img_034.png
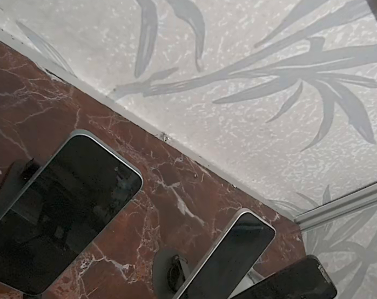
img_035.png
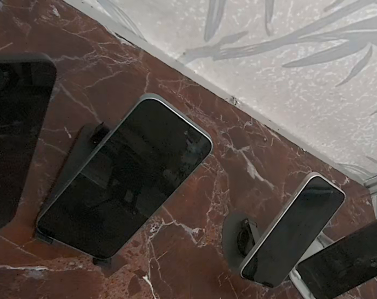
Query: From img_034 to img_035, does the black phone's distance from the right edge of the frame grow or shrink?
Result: Shrink.
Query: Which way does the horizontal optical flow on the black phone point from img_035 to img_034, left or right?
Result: Left.
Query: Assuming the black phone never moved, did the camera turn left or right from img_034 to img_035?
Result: Left.
